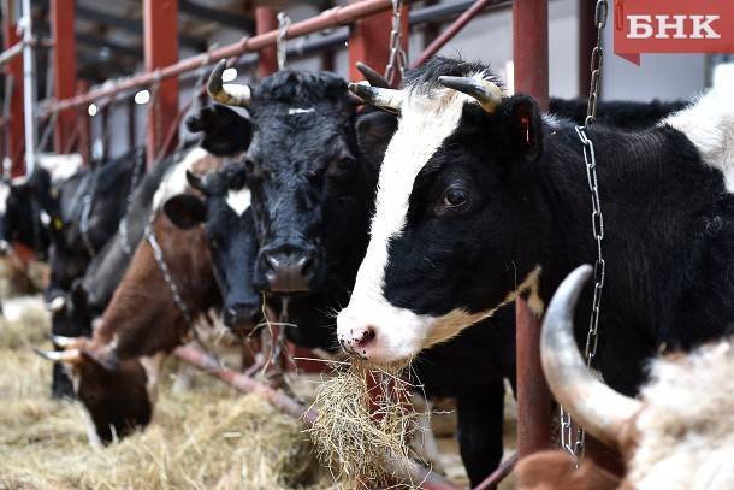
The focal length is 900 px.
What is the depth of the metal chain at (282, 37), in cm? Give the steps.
Edge pixels: (283, 12), (282, 70)
Actual span ≈ 25.4 cm
Span in the image = √((283 - 282)² + (70 - 12)²) = 58 px
Depth = focal length · actual span / span in the image = 900 · 25.4 / 58 = 394.1 cm
